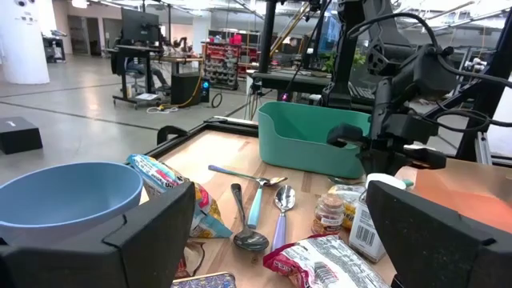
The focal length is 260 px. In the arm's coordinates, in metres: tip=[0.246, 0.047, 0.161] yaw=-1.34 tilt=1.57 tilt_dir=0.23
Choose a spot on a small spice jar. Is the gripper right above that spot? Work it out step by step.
Small spice jar: at (328, 220)
Spot straight below the gripper: below the image
Offset right in the image: about 0.099 m
Offset up in the image: about 0.208 m
Image right, in the arm's axes = (cos(yaw), sin(yaw)) = (cos(-1.34), sin(-1.34)) = (0.229, -0.973)
Image up, in the arm's axes = (-sin(yaw), cos(yaw)) = (0.973, 0.229)
Move = offset right * image right + offset up * image up = 0.099 * (0.229, -0.973) + 0.208 * (0.973, 0.229) = (0.225, -0.049) m
New position = tip + move = (0.246, 0.047) + (0.225, -0.049) = (0.471, -0.002) m
Length of the move = sqrt(0.225^2 + (-0.049)^2) = 0.230 m
Lined up (within 0.02 m)? 0.230 >= 0.02, so no
